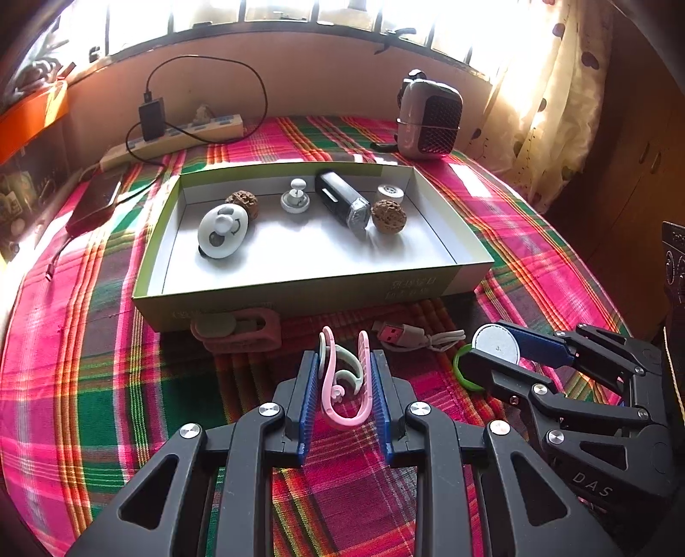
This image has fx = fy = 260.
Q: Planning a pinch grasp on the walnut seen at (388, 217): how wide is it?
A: 2.9 cm
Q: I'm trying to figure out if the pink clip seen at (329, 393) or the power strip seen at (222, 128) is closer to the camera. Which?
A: the pink clip
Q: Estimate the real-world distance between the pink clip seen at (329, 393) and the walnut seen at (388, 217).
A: 15.4 cm
